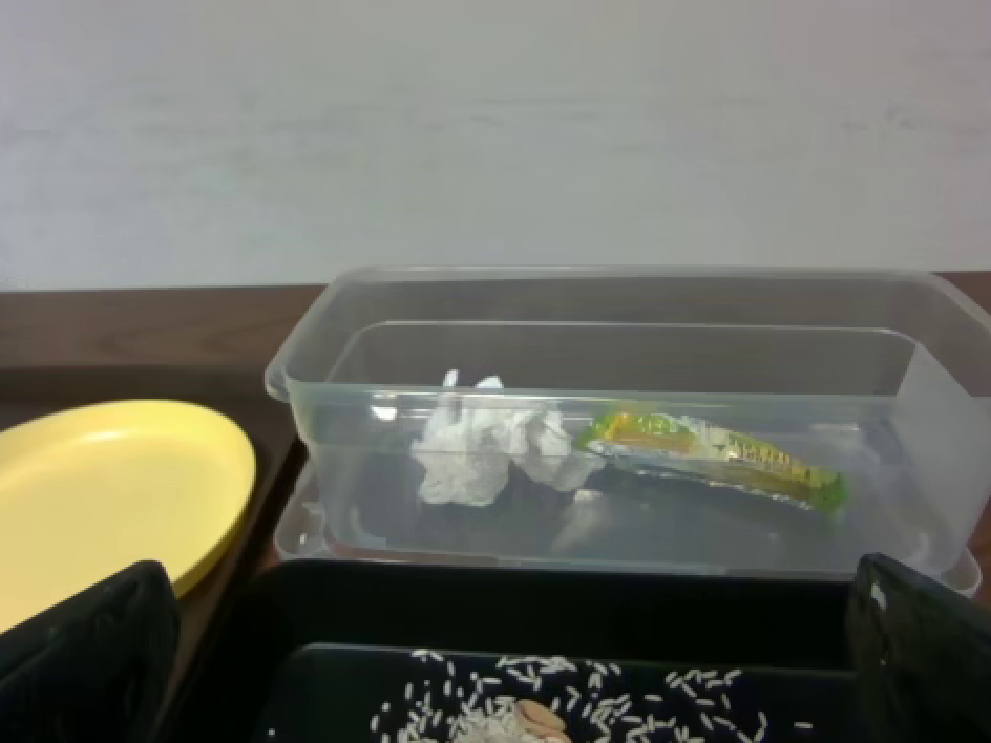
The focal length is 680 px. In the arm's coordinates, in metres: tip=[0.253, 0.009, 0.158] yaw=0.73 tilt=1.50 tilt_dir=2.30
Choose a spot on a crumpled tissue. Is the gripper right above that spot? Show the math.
Crumpled tissue: pixel (471, 441)
Where the gripper would land: below the image
Gap right in the image ≈ -0.017 m
Gap up in the image ≈ 0.170 m
Image right, in the arm's axes = (cos(yaw), sin(yaw)) = (cos(0.73), sin(0.73)) = (0.745, 0.667)
Image up, in the arm's axes = (-sin(yaw), cos(yaw)) = (-0.667, 0.745)
Move = gap right × image right + gap up × image up = -0.017 × (0.745, 0.667) + 0.170 × (-0.667, 0.745) = (-0.126, 0.115) m
Target = tip + move = (0.253, 0.009) + (-0.126, 0.115) = (0.127, 0.124) m
Length of the move = √((-0.126)² + 0.115²) = 0.171 m
Lined up (within 0.02 m)? 0.171 ≥ 0.02, so no
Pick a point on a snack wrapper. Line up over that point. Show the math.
Snack wrapper: pixel (714, 458)
Where the gripper would land: below the image
Gap right in the image ≈ 0.084 m
Gap up in the image ≈ 0.165 m
Image right, in the arm's axes = (cos(yaw), sin(yaw)) = (cos(0.73), sin(0.73)) = (0.745, 0.667)
Image up, in the arm's axes = (-sin(yaw), cos(yaw)) = (-0.667, 0.745)
Move = gap right × image right + gap up × image up = 0.084 × (0.745, 0.667) + 0.165 × (-0.667, 0.745) = (-0.047, 0.179) m
Target = tip + move = (0.253, 0.009) + (-0.047, 0.179) = (0.206, 0.188) m
Length of the move = √((-0.047)² + 0.179²) = 0.185 m
Lined up to begin with (within 0.02 m)? 0.185 ≥ 0.02, so no
